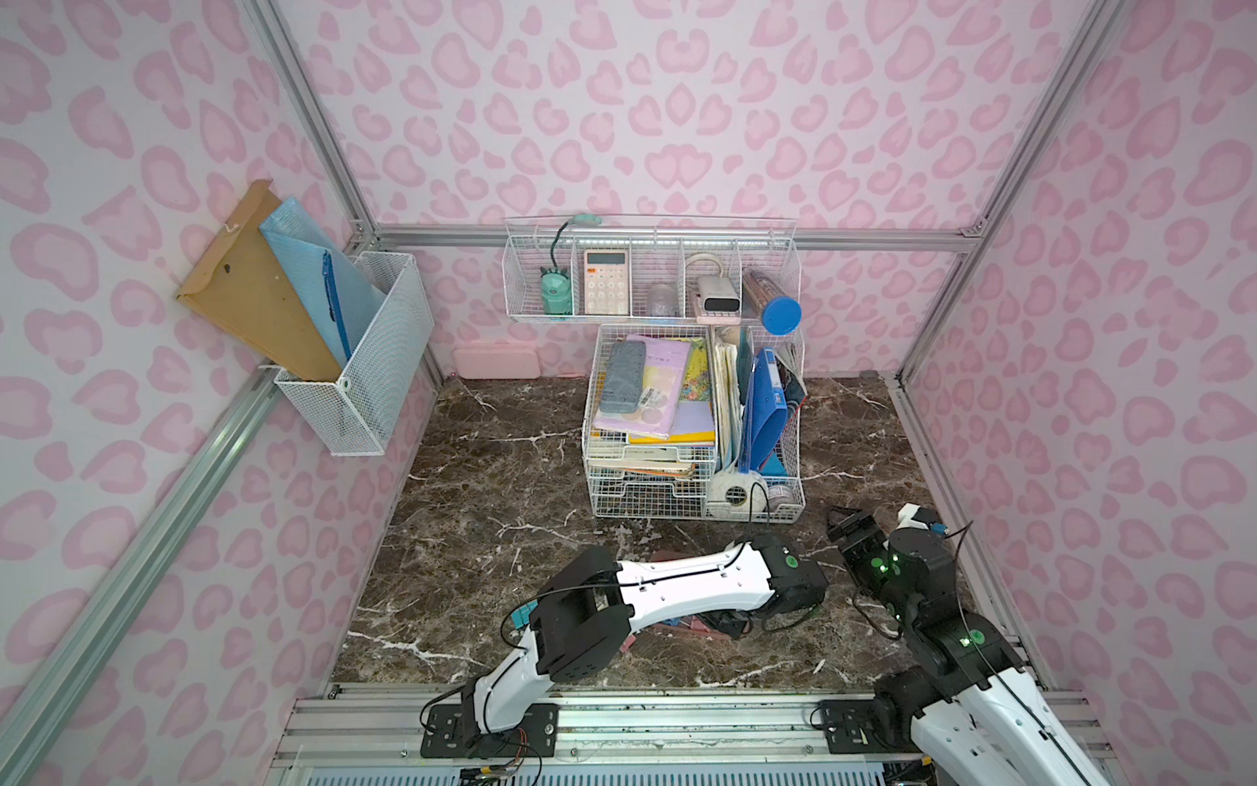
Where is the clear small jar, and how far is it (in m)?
(661, 299), 0.969 m
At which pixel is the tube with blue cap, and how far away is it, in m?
(782, 314), 0.848 m
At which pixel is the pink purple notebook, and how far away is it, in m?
(667, 360), 0.953 m
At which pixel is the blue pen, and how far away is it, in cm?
(335, 303), 68.2 cm
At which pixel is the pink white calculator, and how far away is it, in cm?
(605, 271), 96.1 cm
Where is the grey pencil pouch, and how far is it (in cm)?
(625, 371), 89.6 cm
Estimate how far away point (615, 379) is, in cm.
88.4
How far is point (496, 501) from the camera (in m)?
1.014
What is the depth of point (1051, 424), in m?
0.839
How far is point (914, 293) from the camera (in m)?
1.091
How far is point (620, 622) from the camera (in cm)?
46.2
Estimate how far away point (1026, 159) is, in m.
0.838
